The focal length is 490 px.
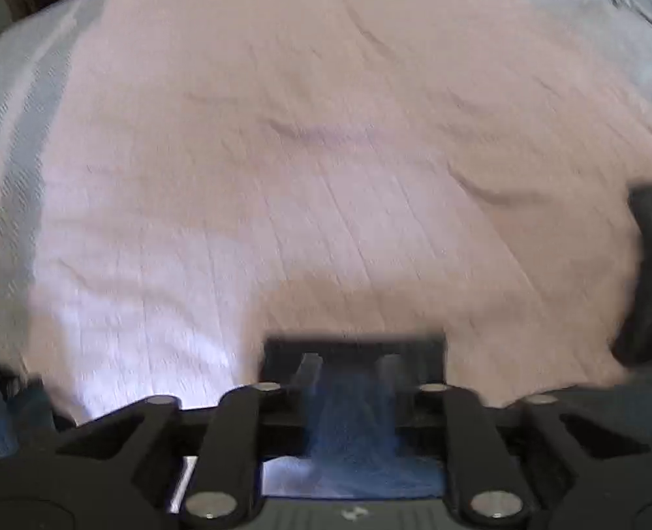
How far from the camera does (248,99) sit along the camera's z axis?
1.950ft

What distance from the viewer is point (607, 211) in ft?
1.46

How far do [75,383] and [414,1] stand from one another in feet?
2.50

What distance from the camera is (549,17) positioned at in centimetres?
71.9

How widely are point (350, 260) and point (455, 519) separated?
37.7cm

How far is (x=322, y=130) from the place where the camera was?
0.54 metres

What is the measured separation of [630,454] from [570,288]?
0.36 m

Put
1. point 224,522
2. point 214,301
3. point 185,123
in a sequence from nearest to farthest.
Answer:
1. point 224,522
2. point 214,301
3. point 185,123

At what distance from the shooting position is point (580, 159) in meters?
0.49

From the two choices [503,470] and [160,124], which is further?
[160,124]

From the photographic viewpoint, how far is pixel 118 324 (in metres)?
0.41

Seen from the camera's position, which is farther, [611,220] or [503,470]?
[611,220]

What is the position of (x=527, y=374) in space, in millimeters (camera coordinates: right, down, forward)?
(155, 86, 351)

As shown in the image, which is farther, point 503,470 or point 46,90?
point 46,90

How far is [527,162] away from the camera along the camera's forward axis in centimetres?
49.2

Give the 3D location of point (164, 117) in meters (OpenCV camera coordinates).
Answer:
(-0.210, -0.188, 0.587)

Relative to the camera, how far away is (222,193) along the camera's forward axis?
49.9cm

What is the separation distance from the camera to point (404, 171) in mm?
497

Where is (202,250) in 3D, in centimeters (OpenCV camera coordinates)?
(-11.8, -1.4, 45.6)

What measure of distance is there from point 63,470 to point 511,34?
0.80 m

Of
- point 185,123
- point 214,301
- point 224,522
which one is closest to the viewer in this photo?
point 224,522

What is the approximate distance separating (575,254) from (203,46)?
0.60 metres

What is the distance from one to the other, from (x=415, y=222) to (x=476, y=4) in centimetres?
53.9
